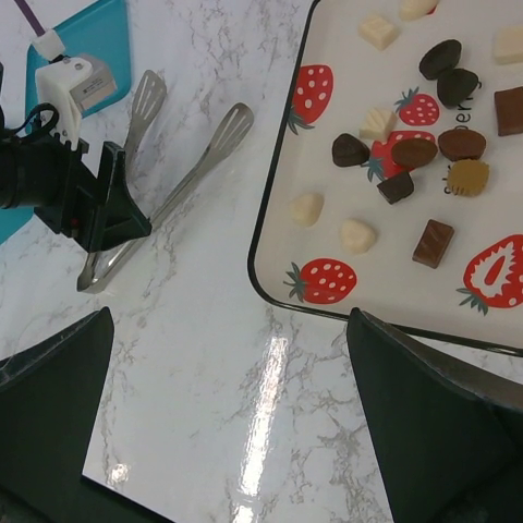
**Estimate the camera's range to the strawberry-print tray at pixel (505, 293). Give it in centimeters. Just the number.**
31.9

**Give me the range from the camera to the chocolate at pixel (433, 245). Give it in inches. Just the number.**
13.2

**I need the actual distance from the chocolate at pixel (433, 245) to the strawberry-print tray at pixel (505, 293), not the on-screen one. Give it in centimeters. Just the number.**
6.2

